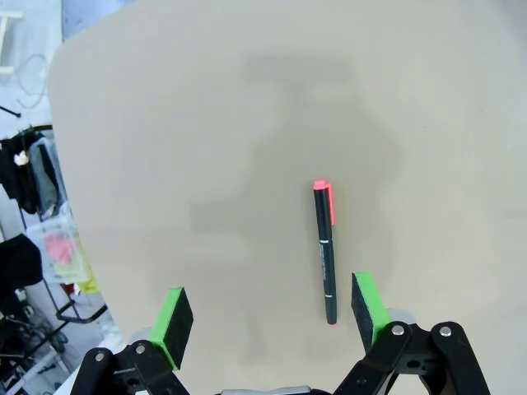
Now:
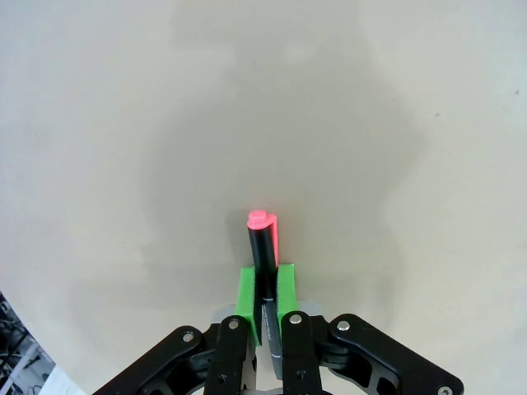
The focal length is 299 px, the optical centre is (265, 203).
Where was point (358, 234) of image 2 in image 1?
[379, 201]
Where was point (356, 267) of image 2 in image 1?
[379, 226]
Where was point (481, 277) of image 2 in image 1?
[469, 245]
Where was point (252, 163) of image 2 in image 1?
[318, 152]
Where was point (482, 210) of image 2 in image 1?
[462, 190]
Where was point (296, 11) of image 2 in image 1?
[346, 68]
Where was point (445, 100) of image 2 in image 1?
[430, 119]
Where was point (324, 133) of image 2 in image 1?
[359, 136]
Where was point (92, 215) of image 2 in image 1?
[205, 181]
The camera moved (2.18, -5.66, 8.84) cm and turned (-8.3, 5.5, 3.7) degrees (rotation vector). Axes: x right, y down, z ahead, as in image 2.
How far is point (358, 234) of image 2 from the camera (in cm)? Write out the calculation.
Match in image 1: (379, 201)
Lens distortion: too large to triangulate
Depth by eye: about 14.6 cm
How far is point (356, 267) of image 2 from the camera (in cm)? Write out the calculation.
Match in image 1: (379, 226)
Lens distortion: too large to triangulate
Depth by eye: about 15.5 cm
